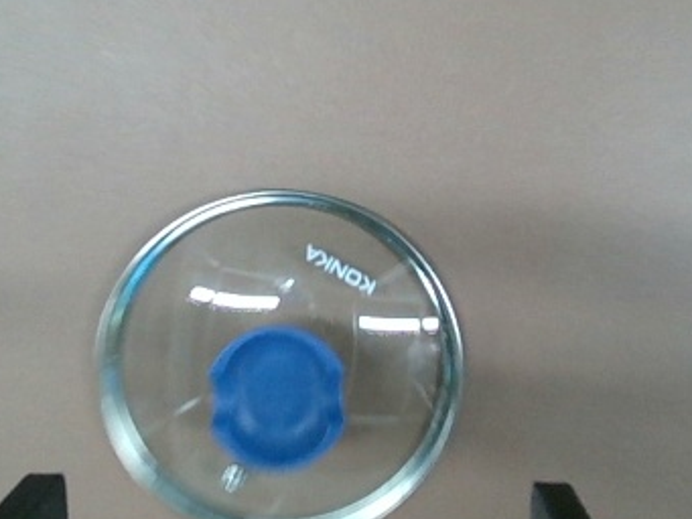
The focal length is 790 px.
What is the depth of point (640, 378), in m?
0.387
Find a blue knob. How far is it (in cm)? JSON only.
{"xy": [277, 378], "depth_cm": 32.5}
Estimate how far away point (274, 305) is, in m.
0.376
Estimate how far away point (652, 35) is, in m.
0.371
